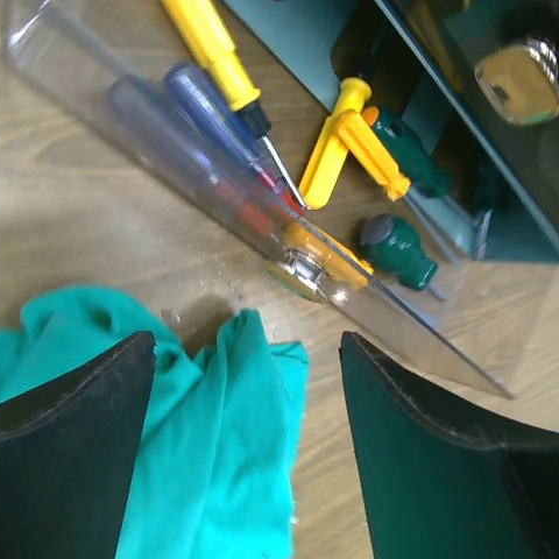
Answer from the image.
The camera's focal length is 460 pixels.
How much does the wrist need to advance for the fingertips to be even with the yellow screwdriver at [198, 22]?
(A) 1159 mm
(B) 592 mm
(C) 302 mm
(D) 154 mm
D
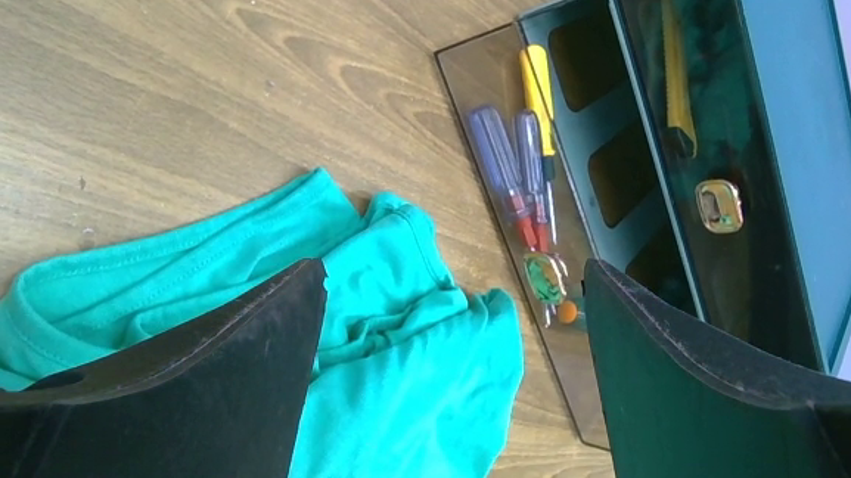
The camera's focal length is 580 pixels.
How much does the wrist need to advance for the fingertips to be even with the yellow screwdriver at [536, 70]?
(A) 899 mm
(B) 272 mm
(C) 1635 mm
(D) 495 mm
B
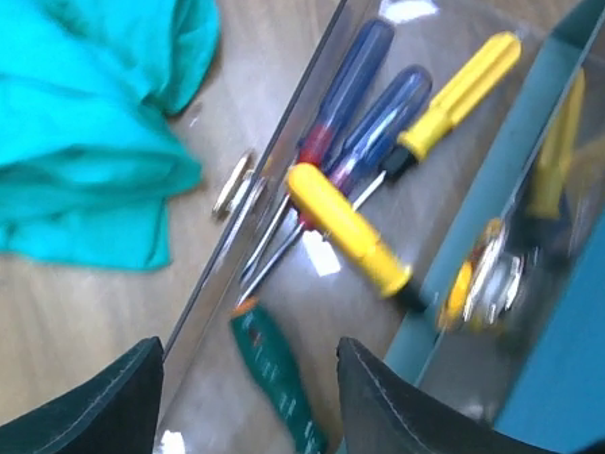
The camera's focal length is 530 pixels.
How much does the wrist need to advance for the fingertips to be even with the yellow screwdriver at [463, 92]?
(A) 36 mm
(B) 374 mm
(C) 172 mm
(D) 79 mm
C
